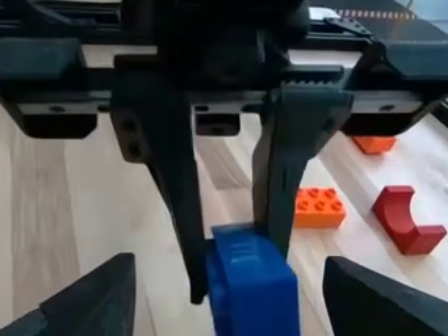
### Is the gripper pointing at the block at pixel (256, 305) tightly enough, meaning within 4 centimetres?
Yes

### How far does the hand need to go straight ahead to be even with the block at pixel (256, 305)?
0.3 inches

